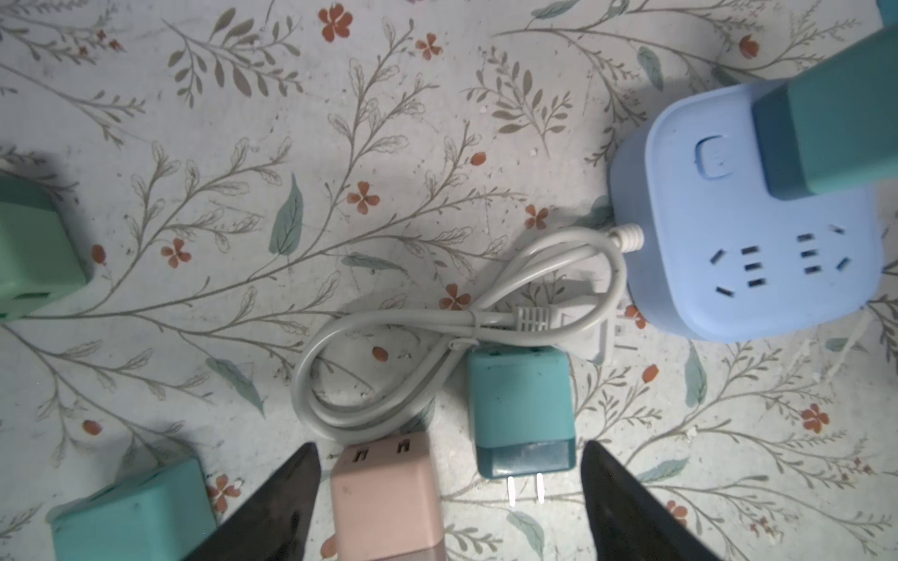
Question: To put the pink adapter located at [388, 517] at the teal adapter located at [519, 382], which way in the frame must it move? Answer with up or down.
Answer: Up.

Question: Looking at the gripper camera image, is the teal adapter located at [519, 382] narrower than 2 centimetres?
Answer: No.

